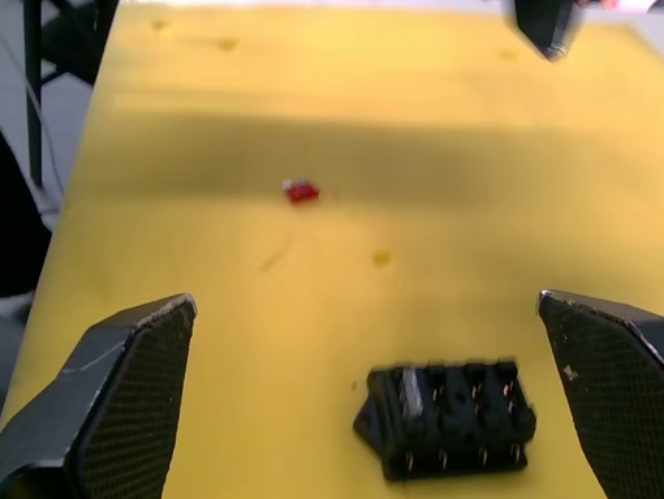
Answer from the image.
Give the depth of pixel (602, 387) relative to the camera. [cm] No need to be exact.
8cm
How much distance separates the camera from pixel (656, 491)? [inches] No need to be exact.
3in
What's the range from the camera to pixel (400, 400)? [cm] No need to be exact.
21cm
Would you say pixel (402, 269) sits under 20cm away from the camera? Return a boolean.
false
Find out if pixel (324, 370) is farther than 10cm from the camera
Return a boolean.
true
